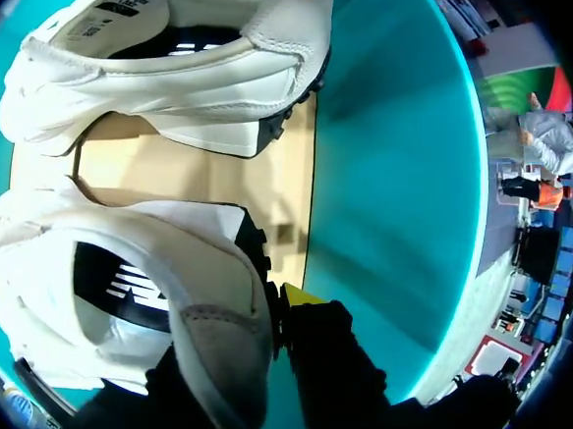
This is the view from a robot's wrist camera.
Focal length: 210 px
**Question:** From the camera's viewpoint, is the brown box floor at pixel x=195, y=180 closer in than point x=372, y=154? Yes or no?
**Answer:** No

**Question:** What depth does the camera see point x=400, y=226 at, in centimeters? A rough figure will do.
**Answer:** It's 8 centimeters away.

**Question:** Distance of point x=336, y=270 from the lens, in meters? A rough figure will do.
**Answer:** The camera is 0.13 meters from point x=336, y=270.

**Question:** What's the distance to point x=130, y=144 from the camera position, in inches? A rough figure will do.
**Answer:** 5 inches from the camera.

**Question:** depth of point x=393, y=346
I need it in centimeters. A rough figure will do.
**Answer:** It's 7 centimeters away.

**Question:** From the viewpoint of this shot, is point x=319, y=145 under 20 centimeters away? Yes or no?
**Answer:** Yes

